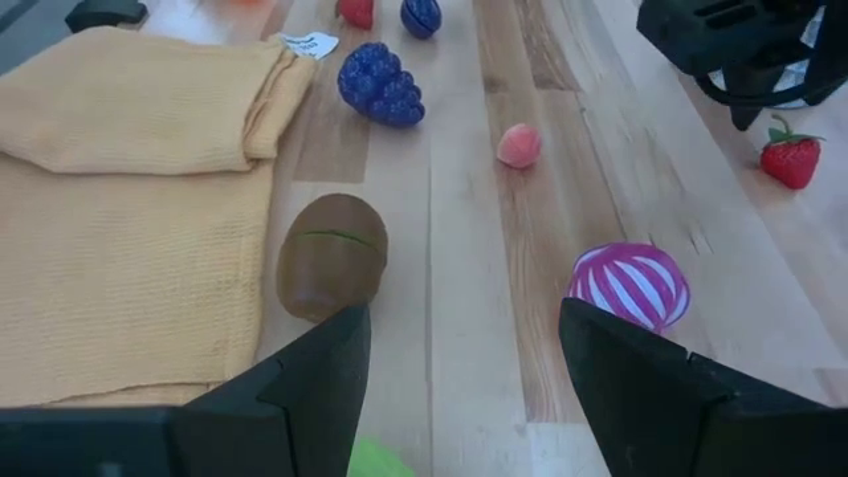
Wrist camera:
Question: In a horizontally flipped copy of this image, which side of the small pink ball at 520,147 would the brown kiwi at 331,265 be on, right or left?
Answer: Right

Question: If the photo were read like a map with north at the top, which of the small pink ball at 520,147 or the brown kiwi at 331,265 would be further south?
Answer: The brown kiwi

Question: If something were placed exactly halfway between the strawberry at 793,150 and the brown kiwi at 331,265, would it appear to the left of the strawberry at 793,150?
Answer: Yes

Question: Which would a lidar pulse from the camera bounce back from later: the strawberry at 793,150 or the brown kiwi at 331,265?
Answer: The strawberry

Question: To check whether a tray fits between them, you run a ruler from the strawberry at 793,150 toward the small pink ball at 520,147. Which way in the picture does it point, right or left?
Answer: Left

